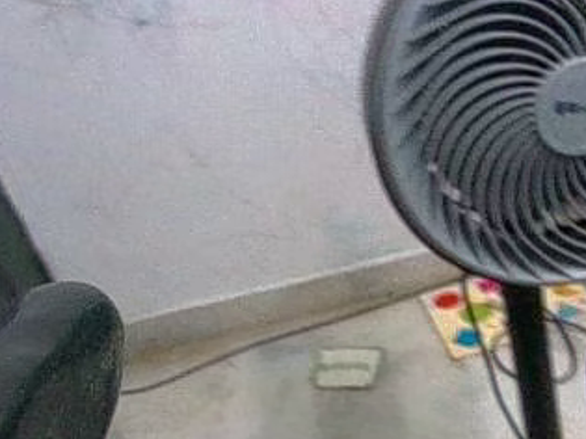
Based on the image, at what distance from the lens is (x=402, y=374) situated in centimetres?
127.1

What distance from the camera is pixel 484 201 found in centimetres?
52.3

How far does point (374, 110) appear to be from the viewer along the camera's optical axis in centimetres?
49.7

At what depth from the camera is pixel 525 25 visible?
0.483 metres

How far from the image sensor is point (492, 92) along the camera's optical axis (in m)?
0.495

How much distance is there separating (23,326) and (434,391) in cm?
119.6

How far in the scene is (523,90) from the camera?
19.33 inches

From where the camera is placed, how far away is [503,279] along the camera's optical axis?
532 mm

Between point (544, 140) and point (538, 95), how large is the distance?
0.030m

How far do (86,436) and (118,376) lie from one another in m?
0.017

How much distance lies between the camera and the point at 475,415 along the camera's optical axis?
1149mm

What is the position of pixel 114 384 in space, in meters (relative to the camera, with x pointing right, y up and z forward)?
(-0.024, -0.022, 0.099)

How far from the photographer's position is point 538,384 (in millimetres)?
729

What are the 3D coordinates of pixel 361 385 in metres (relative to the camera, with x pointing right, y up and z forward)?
(0.117, -0.283, 1.268)

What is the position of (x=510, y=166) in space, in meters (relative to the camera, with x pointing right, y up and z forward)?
(0.147, 0.035, 0.515)

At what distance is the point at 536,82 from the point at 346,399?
86.3 centimetres
